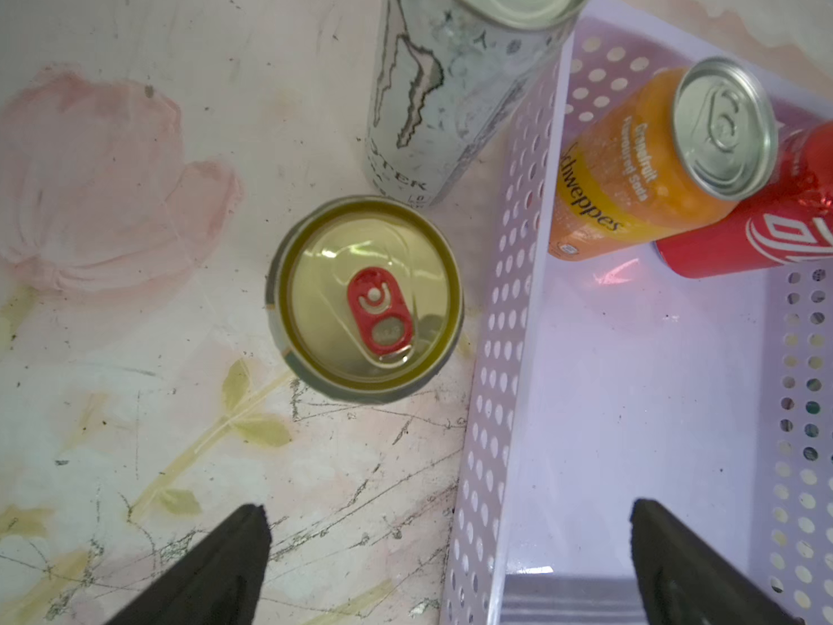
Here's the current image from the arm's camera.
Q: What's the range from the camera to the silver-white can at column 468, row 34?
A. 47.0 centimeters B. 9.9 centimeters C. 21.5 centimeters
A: B. 9.9 centimeters
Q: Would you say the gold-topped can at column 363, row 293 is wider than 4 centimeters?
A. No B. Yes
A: B. Yes
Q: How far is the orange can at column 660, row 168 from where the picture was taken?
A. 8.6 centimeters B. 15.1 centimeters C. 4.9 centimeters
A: B. 15.1 centimeters
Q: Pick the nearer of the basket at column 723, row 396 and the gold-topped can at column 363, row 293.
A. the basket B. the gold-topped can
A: B. the gold-topped can
